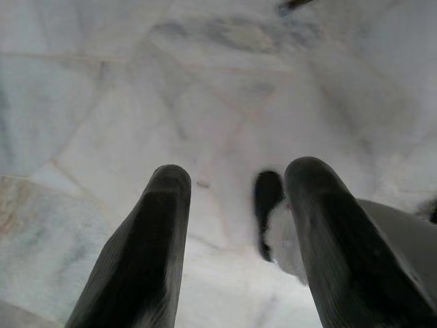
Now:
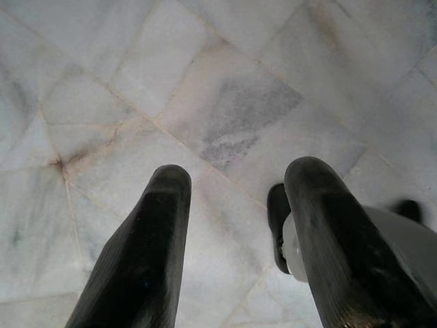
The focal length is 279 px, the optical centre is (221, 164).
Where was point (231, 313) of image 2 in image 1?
out of view
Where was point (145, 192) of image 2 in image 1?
on the gripper
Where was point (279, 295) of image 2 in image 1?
out of view
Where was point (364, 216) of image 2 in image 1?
on the gripper
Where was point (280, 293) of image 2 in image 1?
out of view
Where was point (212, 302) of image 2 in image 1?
out of view
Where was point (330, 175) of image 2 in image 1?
on the gripper
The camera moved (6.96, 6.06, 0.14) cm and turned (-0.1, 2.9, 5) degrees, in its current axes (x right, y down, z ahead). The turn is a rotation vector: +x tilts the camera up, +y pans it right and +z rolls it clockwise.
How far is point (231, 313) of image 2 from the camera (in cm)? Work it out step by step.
Same point in image 1: out of view, so can't triangulate
Depth by eye ≈ 62.0 cm
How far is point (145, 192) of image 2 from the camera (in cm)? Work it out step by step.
Same point in image 1: it moves with the camera, so can't triangulate
Depth by eye ≈ 8.0 cm
